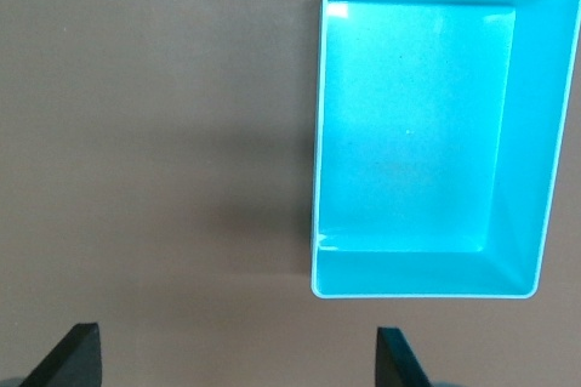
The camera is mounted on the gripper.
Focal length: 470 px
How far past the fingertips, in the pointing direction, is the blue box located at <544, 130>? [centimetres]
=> 31.5 centimetres
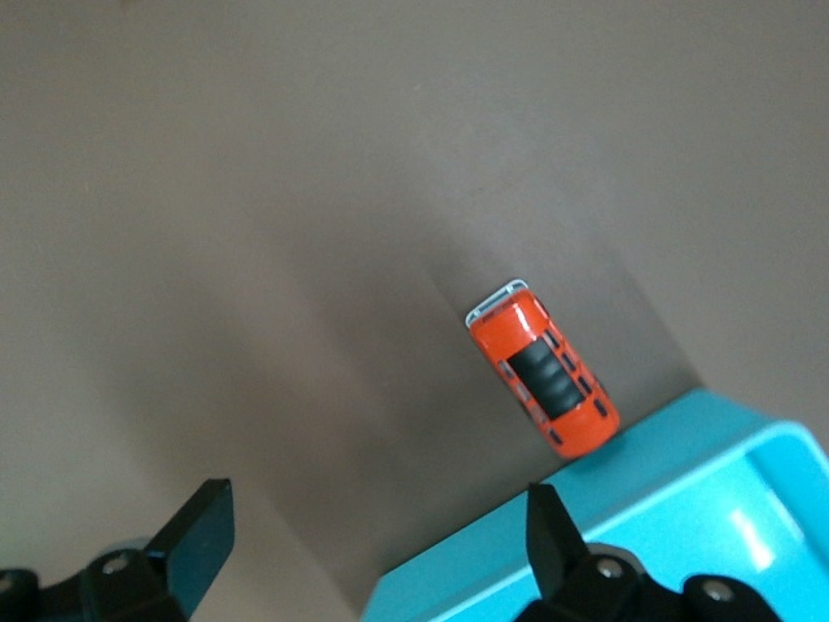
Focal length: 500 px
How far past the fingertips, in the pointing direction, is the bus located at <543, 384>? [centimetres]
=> 15.0 centimetres
